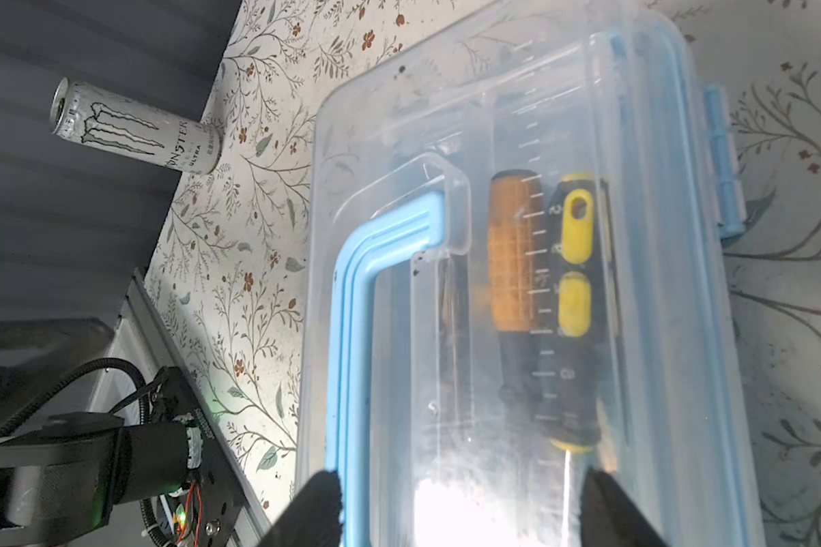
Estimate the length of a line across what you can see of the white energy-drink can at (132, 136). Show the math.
Real size: about 5.4 cm
Edge pixels: (127, 156), (142, 104)
Size in the image = sqrt((142 - 127)^2 + (156 - 104)^2) = 54 px
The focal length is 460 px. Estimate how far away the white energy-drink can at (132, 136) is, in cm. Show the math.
Distance = focal length * real size / size in the image = 460 * 5.4 / 54 = 46.0 cm
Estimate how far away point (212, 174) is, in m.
0.548
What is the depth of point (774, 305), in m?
0.195
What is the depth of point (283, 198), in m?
0.445
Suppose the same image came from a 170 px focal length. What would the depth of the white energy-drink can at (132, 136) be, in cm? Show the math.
Distance = focal length * real size / size in the image = 170 * 5.4 / 54 = 17.0 cm
